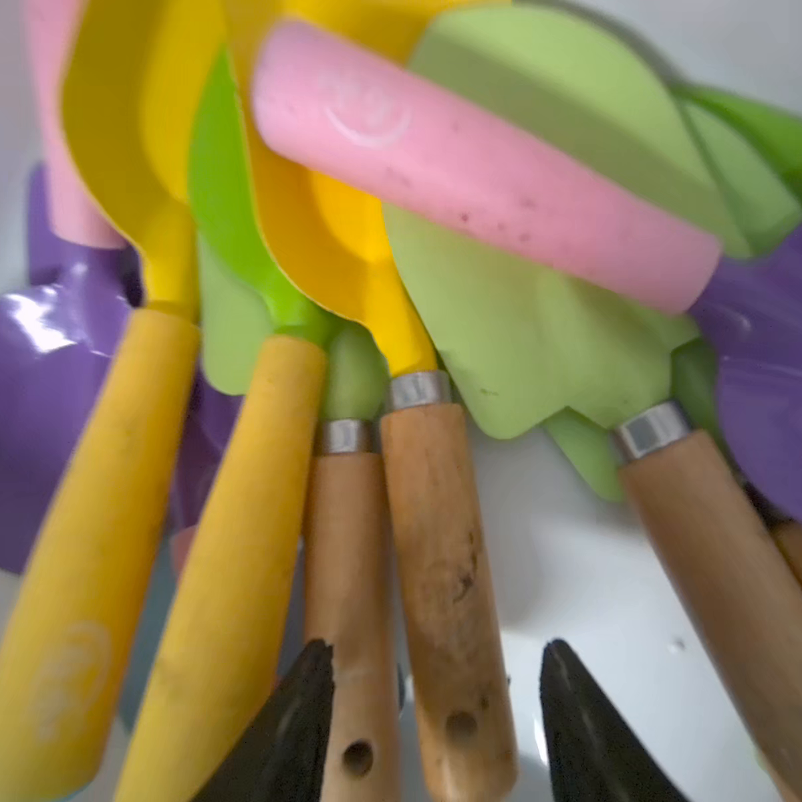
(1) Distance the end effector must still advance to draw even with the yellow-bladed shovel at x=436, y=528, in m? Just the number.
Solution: 0.011
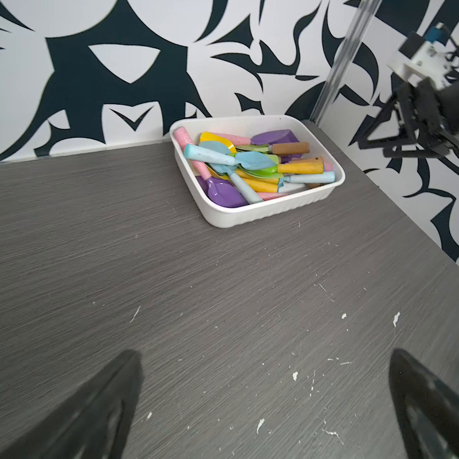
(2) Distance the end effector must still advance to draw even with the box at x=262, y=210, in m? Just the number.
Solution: 0.382
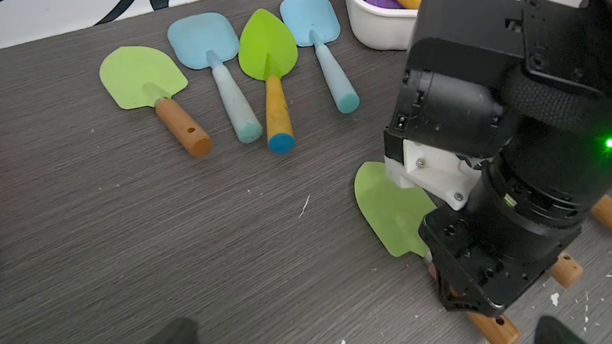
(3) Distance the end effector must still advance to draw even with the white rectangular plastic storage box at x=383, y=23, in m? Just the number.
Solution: 0.359
